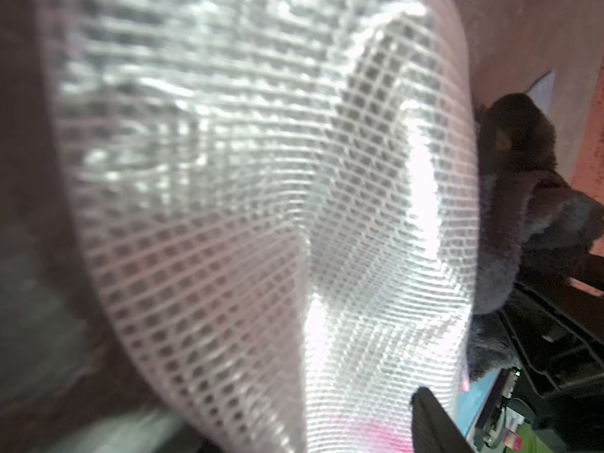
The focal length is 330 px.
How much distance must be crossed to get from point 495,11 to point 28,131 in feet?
0.59

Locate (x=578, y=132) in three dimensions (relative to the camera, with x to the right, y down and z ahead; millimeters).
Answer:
(374, -120, 407)

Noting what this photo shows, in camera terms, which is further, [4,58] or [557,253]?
[557,253]

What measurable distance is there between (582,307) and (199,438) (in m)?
0.16

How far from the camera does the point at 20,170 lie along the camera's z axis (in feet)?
0.17

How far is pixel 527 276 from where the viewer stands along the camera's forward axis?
148 mm

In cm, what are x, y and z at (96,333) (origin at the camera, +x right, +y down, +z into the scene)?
(-3.8, 1.9, 6.6)

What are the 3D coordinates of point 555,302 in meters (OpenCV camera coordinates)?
(0.114, 0.032, 0.138)

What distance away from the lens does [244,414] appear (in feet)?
0.24

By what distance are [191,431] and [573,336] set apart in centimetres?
16.6

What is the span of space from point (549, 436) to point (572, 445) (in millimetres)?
12

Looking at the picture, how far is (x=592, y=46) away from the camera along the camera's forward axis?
1.067ft

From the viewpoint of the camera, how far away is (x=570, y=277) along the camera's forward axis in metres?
0.14

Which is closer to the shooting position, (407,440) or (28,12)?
(28,12)

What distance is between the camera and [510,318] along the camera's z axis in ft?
0.54

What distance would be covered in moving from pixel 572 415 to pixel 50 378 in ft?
0.65

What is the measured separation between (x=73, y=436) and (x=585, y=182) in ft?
2.35

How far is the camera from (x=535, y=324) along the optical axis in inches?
6.41

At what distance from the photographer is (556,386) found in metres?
0.15

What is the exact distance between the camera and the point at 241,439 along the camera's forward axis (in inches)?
2.96

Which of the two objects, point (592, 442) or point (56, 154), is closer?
point (56, 154)
